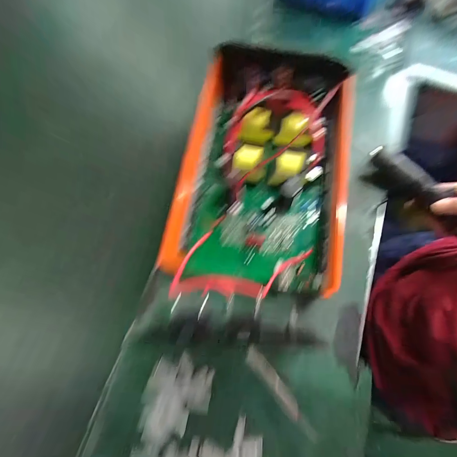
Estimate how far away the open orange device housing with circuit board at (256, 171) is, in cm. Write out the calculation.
Opposite edges: (257, 46), (257, 300)
True size ≈ 33.1 cm
Size in the image = 300 − 46 = 254 px
Focal length ≈ 230 px
Depth = focal length × true size ÷ size in the image = 230 × 33.1 ÷ 254 = 30.0 cm
